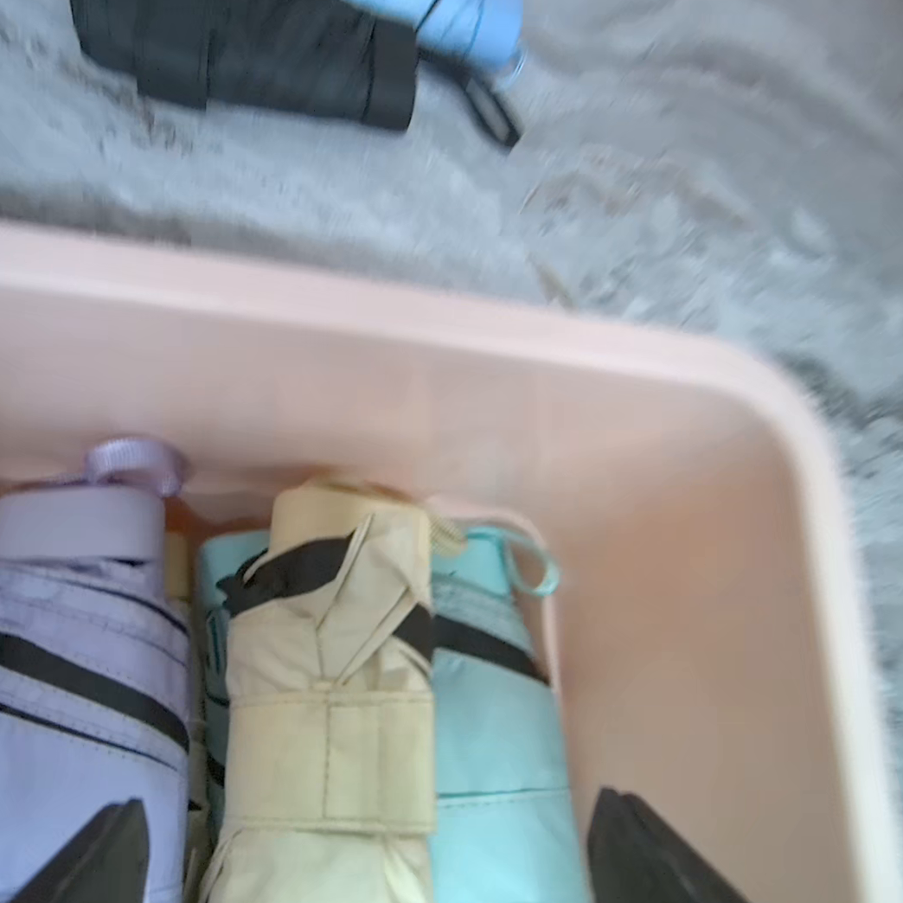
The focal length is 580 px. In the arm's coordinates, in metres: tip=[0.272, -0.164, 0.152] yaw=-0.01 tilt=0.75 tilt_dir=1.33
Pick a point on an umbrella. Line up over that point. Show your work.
Umbrella: pixel (318, 880)
Where the gripper would land: (328, 766)
Offset right in the picture: about -0.002 m
Offset up in the picture: about -0.023 m
Picture right, in the arm's axes = (cos(yaw), sin(yaw)) = (cos(-0.01), sin(-0.01)) = (1.000, -0.010)
Picture up, in the arm's axes = (-sin(yaw), cos(yaw)) = (0.010, 1.000)
Move = offset right * picture right + offset up * picture up = -0.002 * (1.000, -0.010) + (-0.023) * (0.010, 1.000) = (-0.002, -0.023) m
Goal = tip + move = (0.272, -0.164) + (-0.002, -0.023) = (0.270, -0.187) m
Length of the move = sqrt((-0.002)^2 + (-0.023)^2) = 0.023 m
Lined up before moving (within 0.02 m)? 0.023 >= 0.02, so no
